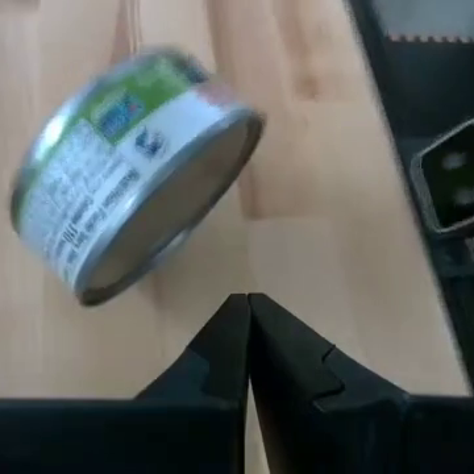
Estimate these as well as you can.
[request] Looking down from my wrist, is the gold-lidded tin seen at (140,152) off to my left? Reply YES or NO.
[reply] YES
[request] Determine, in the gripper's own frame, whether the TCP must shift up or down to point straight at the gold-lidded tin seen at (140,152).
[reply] It's up in the gripper's frame.
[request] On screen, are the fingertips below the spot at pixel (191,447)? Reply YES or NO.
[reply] NO.
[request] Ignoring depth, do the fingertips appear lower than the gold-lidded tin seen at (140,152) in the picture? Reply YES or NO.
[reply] YES.
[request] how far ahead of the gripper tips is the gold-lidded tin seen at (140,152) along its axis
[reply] About 0.7 cm along the axis.
